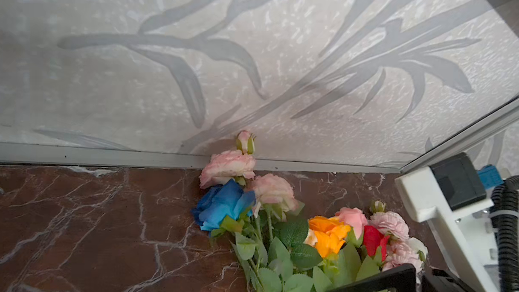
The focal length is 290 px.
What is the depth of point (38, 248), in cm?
26.4
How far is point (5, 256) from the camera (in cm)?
24.9
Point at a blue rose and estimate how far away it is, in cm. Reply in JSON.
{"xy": [225, 200], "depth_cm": 33.7}
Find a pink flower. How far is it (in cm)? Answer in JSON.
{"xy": [230, 165], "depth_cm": 36.9}
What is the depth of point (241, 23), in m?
0.275
